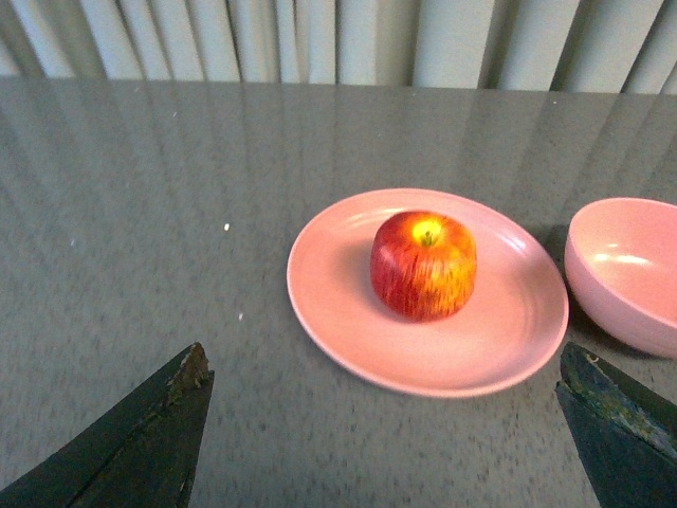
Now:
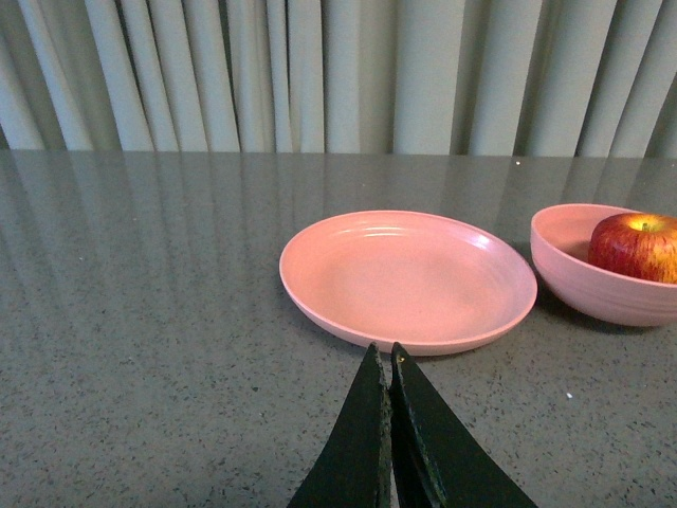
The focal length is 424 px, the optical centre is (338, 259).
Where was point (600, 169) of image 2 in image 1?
[646, 110]
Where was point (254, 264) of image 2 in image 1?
[259, 252]
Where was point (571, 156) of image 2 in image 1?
[617, 92]
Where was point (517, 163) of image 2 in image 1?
[554, 103]
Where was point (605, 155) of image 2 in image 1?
[657, 91]
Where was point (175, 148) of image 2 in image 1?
[167, 77]
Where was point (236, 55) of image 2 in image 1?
out of view
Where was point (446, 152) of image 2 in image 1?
[474, 86]
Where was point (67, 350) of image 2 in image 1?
[67, 372]
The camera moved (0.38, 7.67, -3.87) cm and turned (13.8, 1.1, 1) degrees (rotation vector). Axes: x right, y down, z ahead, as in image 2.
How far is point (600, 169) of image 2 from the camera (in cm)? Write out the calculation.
In image 1: (646, 110)
Lens distortion: small
With the camera's turn undone = (646, 110) rotated by (-13.8, -1.1, -1) degrees = (616, 214)
Parallax in y = 214 - 169 = 45 px
Pixels from centre = 214 - 259 = -45 px
Depth = (focal length * move down - pixels from centre * move ahead) / parallax = (424 * 7.67 - (-45) * (-3.87)) / 45 = (3252.08 - 174.15) / 45 = 3077.93 / 45 = 68.4 cm
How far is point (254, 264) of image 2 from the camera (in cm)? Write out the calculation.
In image 1: (259, 252)
Lens distortion: small
With the camera's turn undone = (259, 252) rotated by (-13.8, -1.1, -1) degrees = (249, 357)
Parallax in y = 357 - 264 = 93 px
Pixels from centre = 357 - 259 = 98 px
Depth = (focal length * move down - pixels from centre * move ahead) / parallax = (424 * 7.67 - 98 * (-3.87)) / 93 = (3252.08 - (-379.26)) / 93 = 3631.34 / 93 = 39.0 cm
